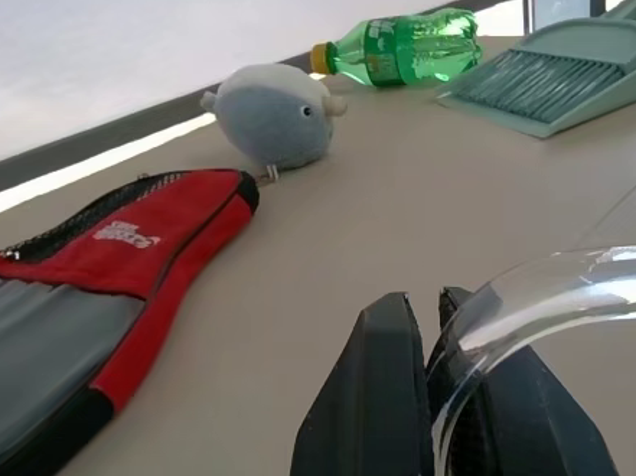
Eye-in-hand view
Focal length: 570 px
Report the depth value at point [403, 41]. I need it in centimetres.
53 cm.

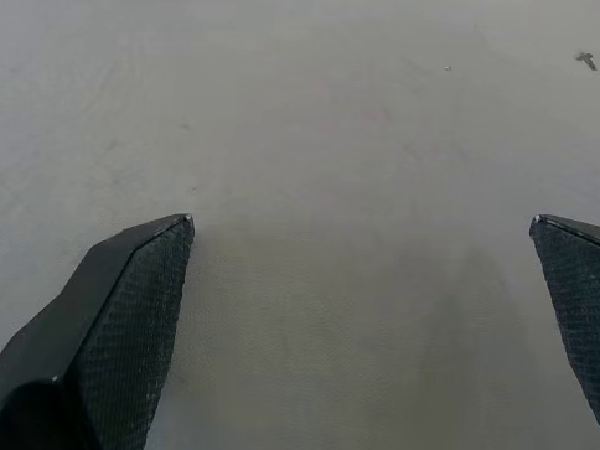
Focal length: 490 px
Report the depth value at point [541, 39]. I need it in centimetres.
16 cm.

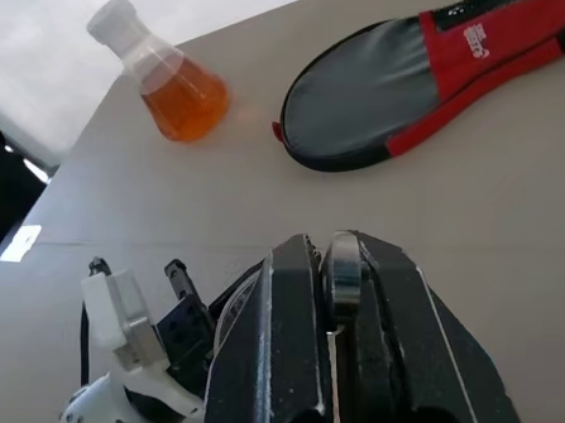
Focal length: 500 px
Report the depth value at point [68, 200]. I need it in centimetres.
74 cm.

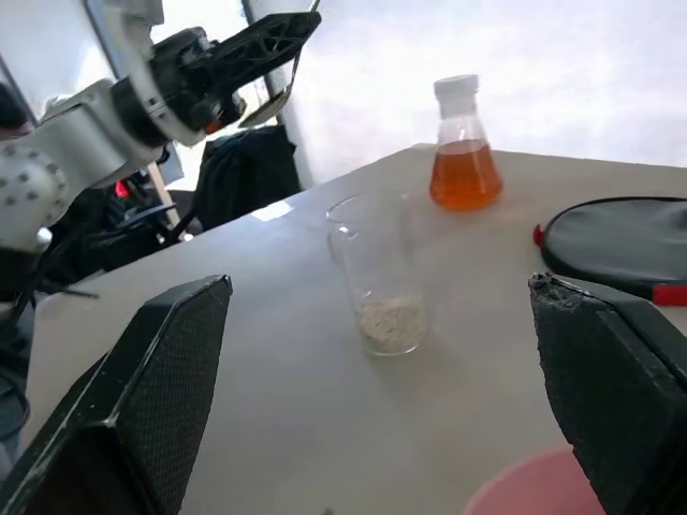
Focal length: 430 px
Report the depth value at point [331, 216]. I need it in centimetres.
35 cm.

